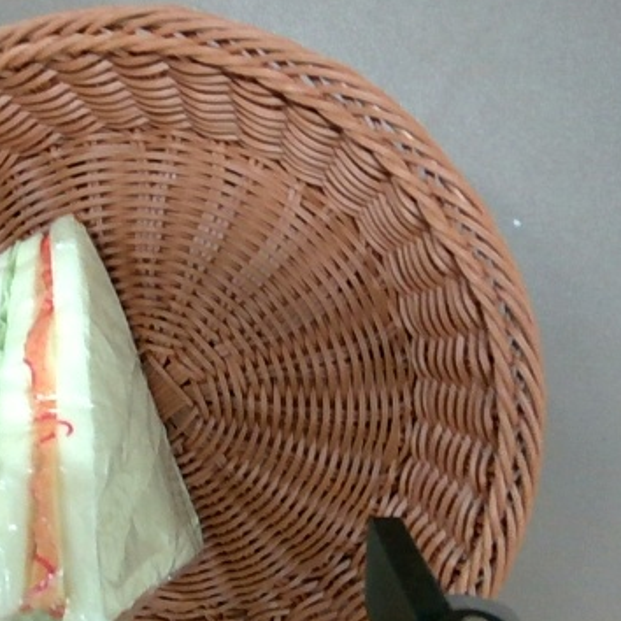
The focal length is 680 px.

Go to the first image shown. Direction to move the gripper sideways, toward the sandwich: left.
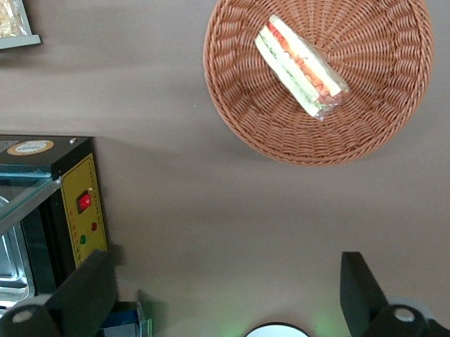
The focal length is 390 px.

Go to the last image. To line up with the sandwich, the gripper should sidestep right.
